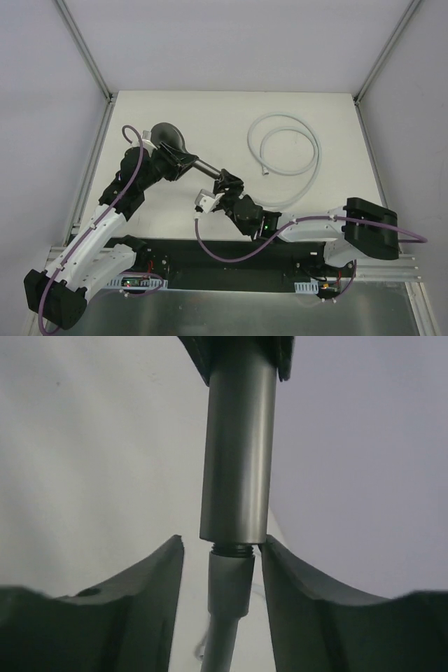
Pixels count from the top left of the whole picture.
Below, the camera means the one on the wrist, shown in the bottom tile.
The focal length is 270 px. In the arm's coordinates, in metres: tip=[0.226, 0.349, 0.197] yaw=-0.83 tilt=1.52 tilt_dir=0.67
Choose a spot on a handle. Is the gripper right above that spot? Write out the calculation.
Handle: pixel (237, 448)
Spot straight below the gripper: (220, 536)
Error right in the picture ~ -0.030 m, after correcting for the viewing angle (in raw pixels, the point is right of the landing spot)
Error up in the picture ~ 0.022 m
Picture right, in the arm's axes = (cos(yaw), sin(yaw)) = (cos(-0.83), sin(-0.83)) = (0.675, -0.738)
Picture up, in the arm's axes = (-sin(yaw), cos(yaw)) = (0.738, 0.675)
Move = error right * picture right + error up * picture up = -0.030 * (0.675, -0.738) + 0.022 * (0.738, 0.675) = (-0.004, 0.037) m
New position = tip + move = (0.226, 0.349) + (-0.004, 0.037) = (0.222, 0.386) m
Distance to move = sqrt((-0.004)**2 + 0.037**2) = 0.037 m
Lined up (within 0.02 m)? 0.037 >= 0.02, so no
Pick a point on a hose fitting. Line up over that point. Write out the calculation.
Hose fitting: pixel (229, 580)
Spot straight below the gripper: (220, 536)
Error right in the picture ~ -0.004 m
Error up in the picture ~ -0.028 m
Picture right, in the arm's axes = (cos(yaw), sin(yaw)) = (cos(-0.83), sin(-0.83)) = (0.675, -0.738)
Picture up, in the arm's axes = (-sin(yaw), cos(yaw)) = (0.738, 0.675)
Move = error right * picture right + error up * picture up = -0.004 * (0.675, -0.738) + (-0.028) * (0.738, 0.675) = (-0.023, -0.016) m
New position = tip + move = (0.226, 0.349) + (-0.023, -0.016) = (0.203, 0.333) m
Distance to move = sqrt((-0.023)**2 + (-0.016)**2) = 0.028 m
Lined up before moving (within 0.02 m)? 0.028 >= 0.02, so no
